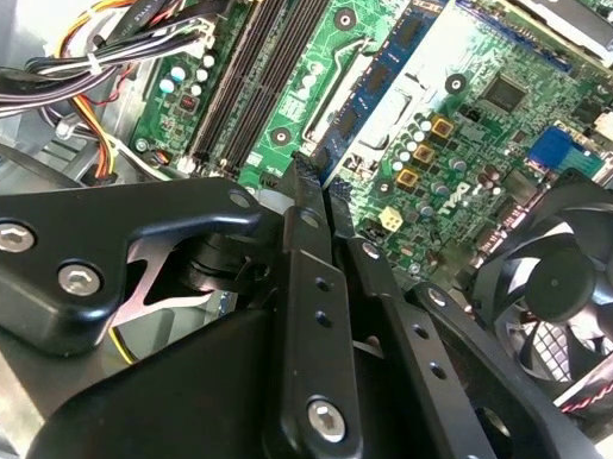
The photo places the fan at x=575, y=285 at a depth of 22.3 cm.
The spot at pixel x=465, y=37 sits 26.2 cm from the camera.
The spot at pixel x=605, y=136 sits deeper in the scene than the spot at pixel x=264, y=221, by 15.1 cm.
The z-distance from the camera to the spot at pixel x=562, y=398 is 20.6 cm.
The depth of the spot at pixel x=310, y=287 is 9.0 cm.
